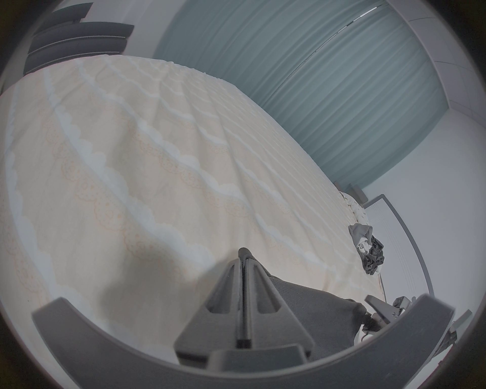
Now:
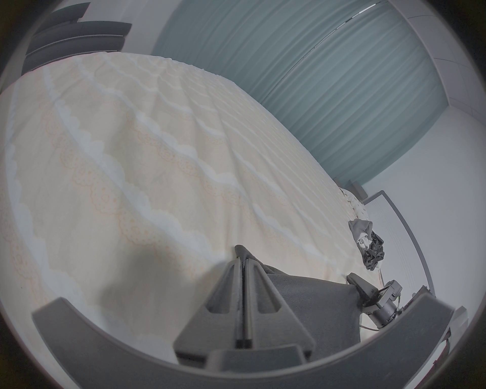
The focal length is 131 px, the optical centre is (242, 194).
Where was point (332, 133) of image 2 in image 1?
[333, 137]
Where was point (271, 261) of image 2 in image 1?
[273, 270]
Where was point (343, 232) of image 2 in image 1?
[343, 237]
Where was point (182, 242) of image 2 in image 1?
[186, 256]
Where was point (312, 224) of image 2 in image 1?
[312, 231]
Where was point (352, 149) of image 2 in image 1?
[352, 152]
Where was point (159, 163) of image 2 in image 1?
[162, 175]
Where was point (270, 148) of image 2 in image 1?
[271, 154]
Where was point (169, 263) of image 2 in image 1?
[174, 277]
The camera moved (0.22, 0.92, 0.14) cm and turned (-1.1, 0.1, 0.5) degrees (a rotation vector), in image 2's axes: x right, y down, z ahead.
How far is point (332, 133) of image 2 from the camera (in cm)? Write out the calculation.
Match in image 1: (333, 137)
Lens distortion: too large to triangulate
Estimated depth ≈ 120.4 cm
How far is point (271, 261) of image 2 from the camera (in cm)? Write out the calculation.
Match in image 1: (273, 270)
Lens distortion: too large to triangulate
Estimated depth ≈ 12.4 cm
